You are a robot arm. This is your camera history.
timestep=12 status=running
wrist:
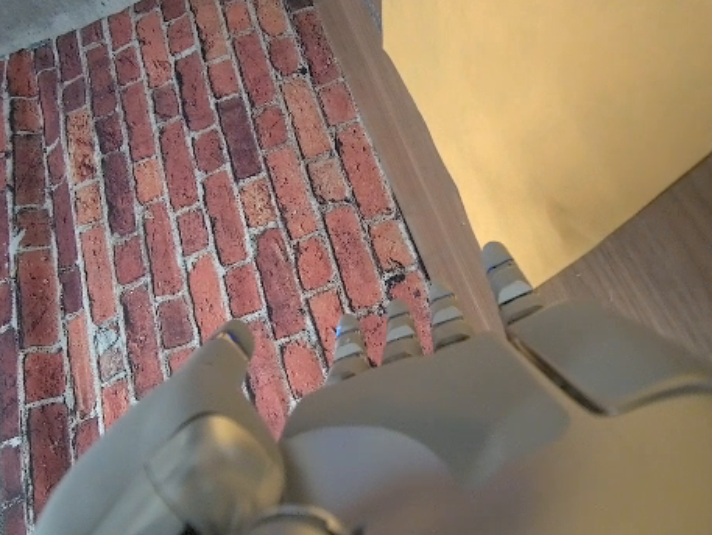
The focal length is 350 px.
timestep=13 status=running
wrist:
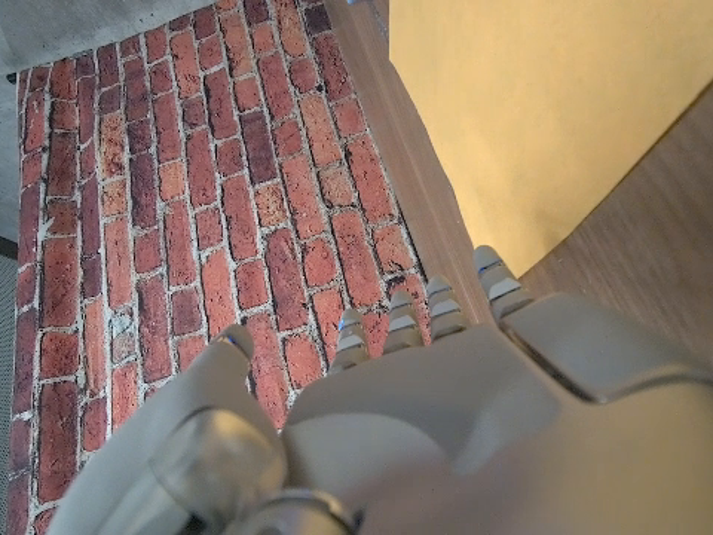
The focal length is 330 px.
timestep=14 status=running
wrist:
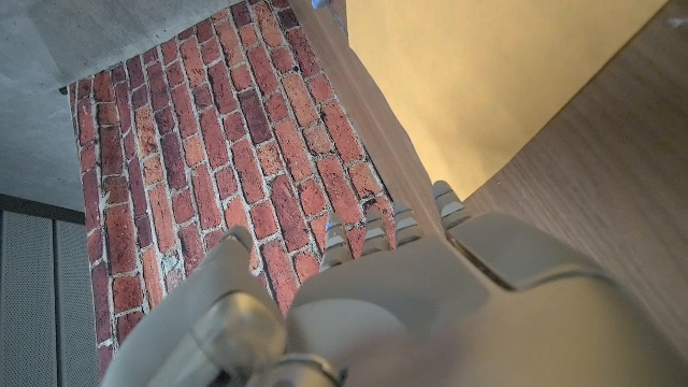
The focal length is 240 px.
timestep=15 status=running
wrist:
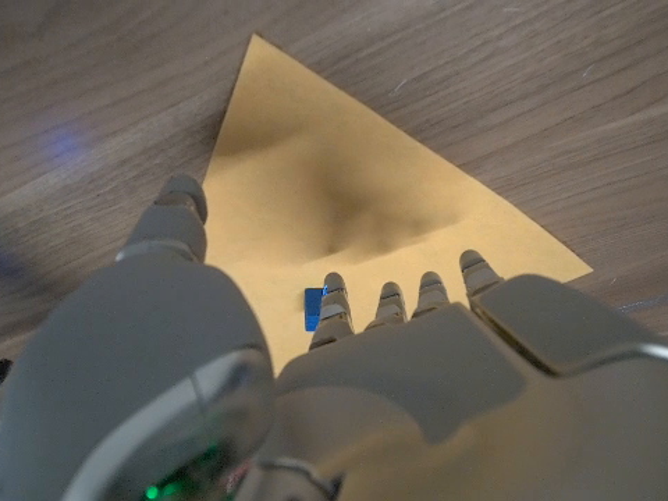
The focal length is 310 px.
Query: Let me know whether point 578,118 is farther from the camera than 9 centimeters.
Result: yes
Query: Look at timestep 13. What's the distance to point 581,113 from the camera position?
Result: Roughly 15.8 centimeters from the viewpoint.
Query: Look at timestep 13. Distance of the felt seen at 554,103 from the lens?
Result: Roughly 17.2 centimeters from the viewpoint.
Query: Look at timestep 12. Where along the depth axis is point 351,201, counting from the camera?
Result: Close to 64.0 centimeters.
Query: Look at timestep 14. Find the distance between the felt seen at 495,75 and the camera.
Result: About 16.0 centimeters.
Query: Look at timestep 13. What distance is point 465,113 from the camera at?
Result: 26.8 centimeters or so.
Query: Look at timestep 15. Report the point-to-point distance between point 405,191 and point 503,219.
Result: Roughly 8.5 centimeters in a straight line.
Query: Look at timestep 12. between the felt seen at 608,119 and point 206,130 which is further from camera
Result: I'd go with point 206,130.
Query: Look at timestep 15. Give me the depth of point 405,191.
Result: Depth: 21.8 centimeters.
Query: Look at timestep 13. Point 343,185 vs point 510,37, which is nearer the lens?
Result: That would be point 510,37.
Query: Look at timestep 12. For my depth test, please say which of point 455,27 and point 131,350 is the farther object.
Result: It's point 131,350.
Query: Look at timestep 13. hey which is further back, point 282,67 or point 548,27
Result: Point 282,67 is further away.
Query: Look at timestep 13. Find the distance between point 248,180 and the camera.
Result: Somewhere near 69.6 centimeters.
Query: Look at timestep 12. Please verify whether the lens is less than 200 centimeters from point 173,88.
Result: yes
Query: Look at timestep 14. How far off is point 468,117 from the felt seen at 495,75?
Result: 4.4 centimeters or so.
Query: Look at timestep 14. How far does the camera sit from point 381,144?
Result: Looks like 48.1 centimeters.
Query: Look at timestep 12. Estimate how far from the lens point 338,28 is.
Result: About 61.6 centimeters.
